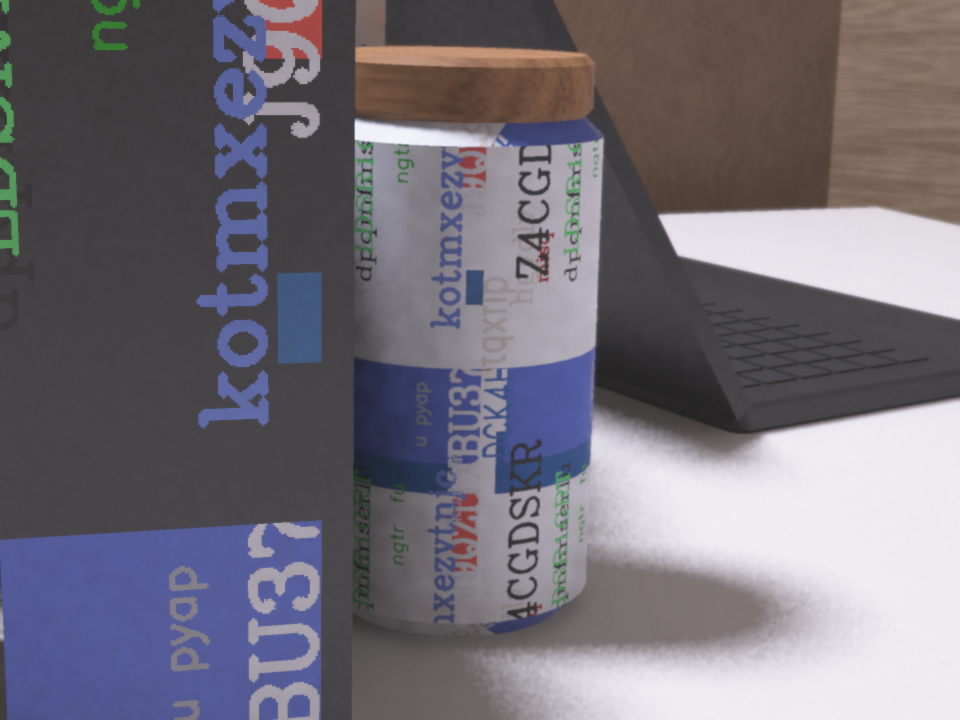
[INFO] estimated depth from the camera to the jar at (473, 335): 39 centimetres
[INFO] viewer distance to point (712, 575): 46 centimetres
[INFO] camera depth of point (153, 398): 28 centimetres
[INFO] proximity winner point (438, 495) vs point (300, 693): point (300, 693)
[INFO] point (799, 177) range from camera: 132 centimetres
